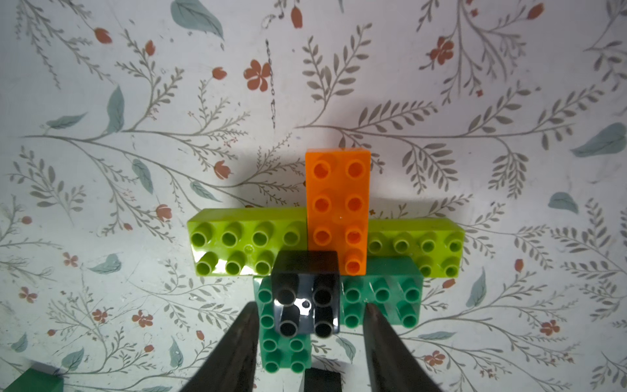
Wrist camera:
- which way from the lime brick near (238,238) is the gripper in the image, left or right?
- right
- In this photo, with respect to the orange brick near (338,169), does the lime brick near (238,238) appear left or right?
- left
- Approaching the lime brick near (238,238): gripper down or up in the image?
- up
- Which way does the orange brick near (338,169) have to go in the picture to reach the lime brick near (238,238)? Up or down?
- down
